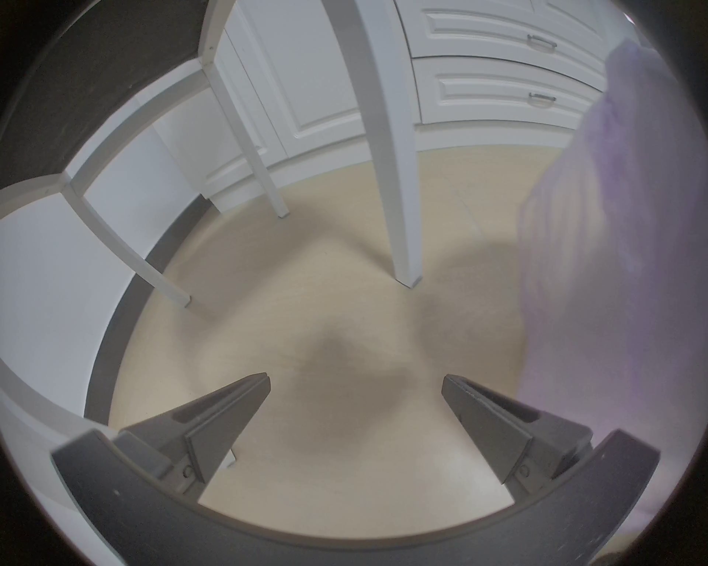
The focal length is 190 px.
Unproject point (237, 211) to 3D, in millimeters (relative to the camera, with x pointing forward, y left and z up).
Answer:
(606, 422, 265)

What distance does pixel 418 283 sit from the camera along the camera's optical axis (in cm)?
23.5

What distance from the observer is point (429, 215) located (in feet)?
1.007

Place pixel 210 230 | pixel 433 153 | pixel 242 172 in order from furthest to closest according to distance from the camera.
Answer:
1. pixel 210 230
2. pixel 242 172
3. pixel 433 153

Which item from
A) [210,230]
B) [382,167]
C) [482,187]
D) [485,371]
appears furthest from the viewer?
[210,230]

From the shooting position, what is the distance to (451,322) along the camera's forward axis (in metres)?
0.194

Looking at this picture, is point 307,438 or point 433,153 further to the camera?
point 433,153

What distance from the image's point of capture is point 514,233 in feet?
0.765

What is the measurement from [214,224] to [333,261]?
2.045ft

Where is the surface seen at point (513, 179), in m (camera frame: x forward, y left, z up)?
(0.308, -0.353, 0.230)

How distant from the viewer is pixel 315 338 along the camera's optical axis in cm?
23.0

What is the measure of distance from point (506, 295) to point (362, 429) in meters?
0.217

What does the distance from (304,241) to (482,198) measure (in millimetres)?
352

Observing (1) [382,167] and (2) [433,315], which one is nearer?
(1) [382,167]

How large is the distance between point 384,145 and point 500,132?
2.060 feet

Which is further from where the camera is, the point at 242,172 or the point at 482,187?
the point at 242,172

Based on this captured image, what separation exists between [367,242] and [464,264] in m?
0.152

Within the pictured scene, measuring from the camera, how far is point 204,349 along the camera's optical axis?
0.272 meters

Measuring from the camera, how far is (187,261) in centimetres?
51.3

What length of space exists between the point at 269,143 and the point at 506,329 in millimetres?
691

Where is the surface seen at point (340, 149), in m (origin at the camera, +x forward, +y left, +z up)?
(0.499, 0.039, 0.403)

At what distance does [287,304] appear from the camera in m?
0.276

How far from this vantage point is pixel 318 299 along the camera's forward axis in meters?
0.265
